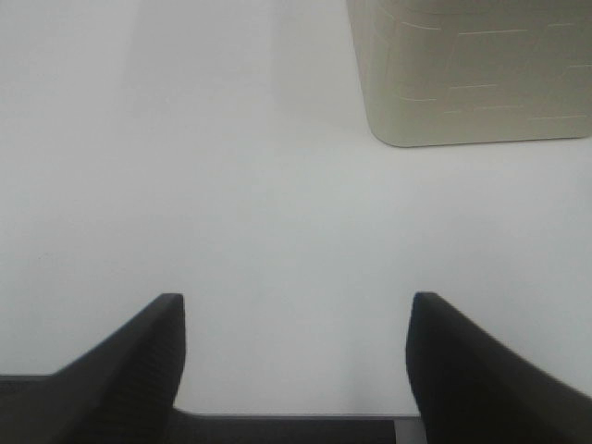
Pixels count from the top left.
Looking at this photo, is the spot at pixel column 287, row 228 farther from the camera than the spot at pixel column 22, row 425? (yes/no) Yes.
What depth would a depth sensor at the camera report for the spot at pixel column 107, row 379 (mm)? 77 mm.
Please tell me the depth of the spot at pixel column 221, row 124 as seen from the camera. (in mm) 418 mm.
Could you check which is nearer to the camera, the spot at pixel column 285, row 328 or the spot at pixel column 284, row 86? The spot at pixel column 285, row 328.
